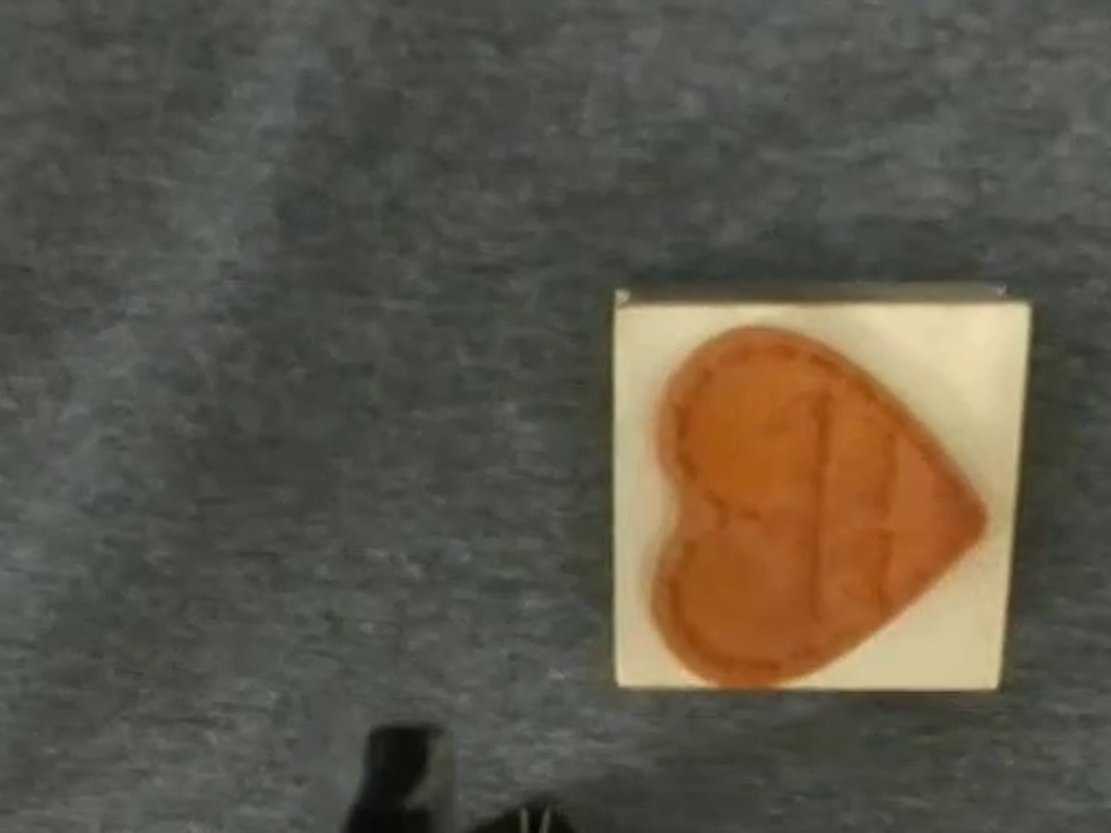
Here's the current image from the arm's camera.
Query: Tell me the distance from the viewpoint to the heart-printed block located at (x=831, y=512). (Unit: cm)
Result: Around 20.4 cm.
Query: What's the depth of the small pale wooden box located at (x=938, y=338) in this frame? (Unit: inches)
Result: It's roughly 7.9 in from the lens.
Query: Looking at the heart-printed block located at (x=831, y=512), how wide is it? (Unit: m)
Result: It measures about 0.040 m.
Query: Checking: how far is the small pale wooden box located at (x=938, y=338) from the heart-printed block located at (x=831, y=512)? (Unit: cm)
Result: Roughly 2.6 cm in a straight line.
